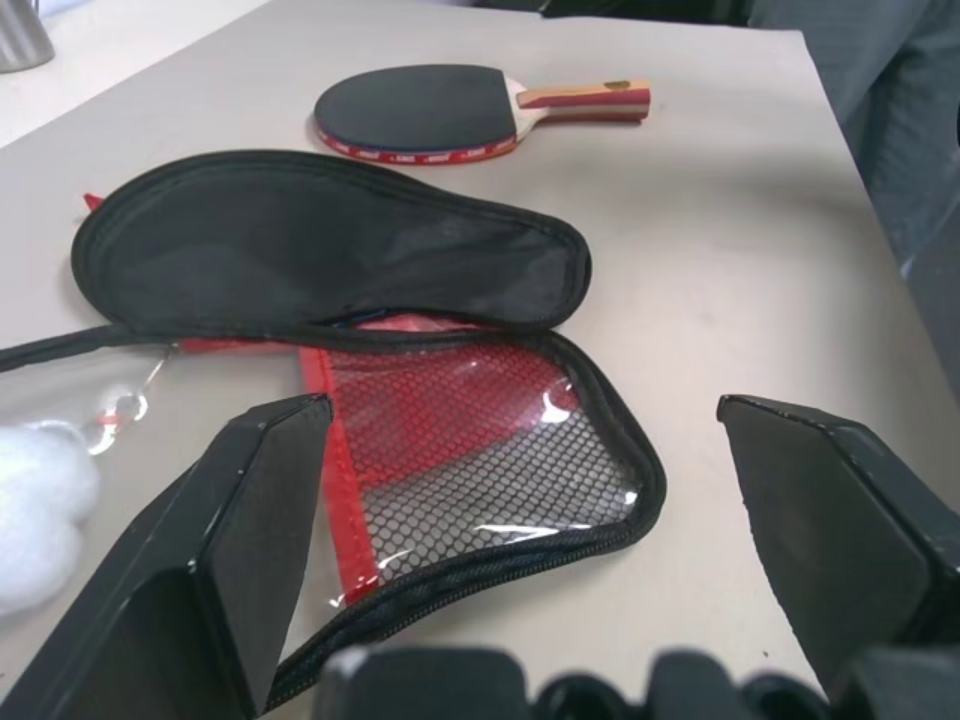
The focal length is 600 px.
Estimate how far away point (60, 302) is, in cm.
28.1
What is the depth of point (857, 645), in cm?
6.8
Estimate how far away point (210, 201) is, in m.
0.34
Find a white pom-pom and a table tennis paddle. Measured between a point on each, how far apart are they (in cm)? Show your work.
White pom-pom: pixel (38, 539), depth ~ 17.8 cm
Table tennis paddle: pixel (417, 113), depth ~ 42.7 cm
Gap across the image ~ 25.1 cm
Depth gap = 42.7 - 17.8 = 24.9 cm
Distance = sqrt(gap across the image**2 + depth gap**2) = sqrt(25.1**2 + 24.9**2) = 35.4 cm
